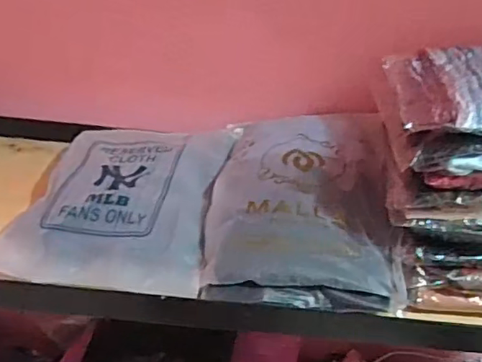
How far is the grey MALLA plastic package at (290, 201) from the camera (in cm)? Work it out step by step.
Endpoints: (203, 231), (392, 231)
Actual size ≈ 28.7 cm
Size in the image = 392 - 203 = 189 px
Focal length ≈ 540 px
Distance from the camera = focal length * actual size / size in the image = 540 * 28.7 / 189 = 82.0 cm
